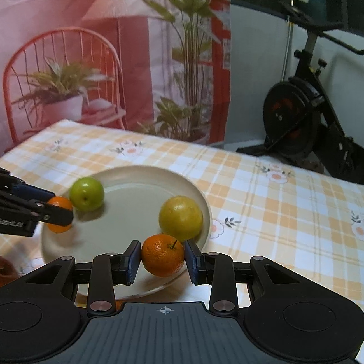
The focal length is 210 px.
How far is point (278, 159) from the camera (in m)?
1.217
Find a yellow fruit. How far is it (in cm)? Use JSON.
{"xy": [181, 218], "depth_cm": 20.1}
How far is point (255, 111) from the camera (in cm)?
129.4
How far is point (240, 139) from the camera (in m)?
1.428
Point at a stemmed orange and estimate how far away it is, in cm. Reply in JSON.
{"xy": [162, 256], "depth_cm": 13.3}
